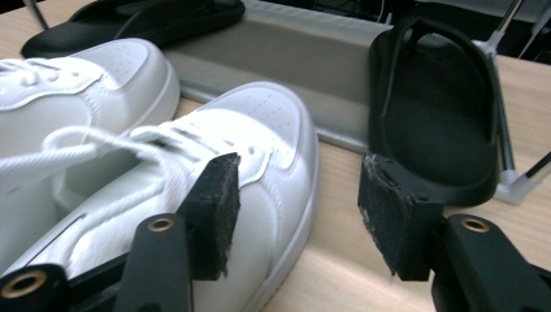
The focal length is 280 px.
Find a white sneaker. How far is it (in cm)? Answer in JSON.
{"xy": [254, 124], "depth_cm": 16.6}
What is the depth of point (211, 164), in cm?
9.0
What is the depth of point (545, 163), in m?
0.185
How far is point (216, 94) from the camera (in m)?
0.280
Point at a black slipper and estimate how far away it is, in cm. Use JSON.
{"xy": [434, 86], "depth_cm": 27.0}
